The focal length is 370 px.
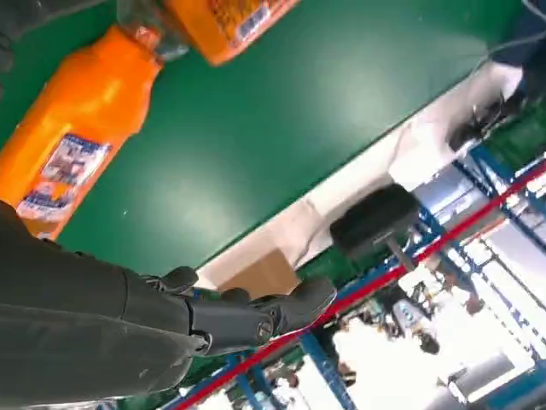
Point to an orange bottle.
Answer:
(64, 142)

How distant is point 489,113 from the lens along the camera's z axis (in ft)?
3.074

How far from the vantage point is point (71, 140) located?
0.283 m

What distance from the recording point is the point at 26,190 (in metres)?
0.286

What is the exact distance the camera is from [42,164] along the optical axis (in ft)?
0.924

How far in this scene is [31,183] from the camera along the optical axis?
0.285m
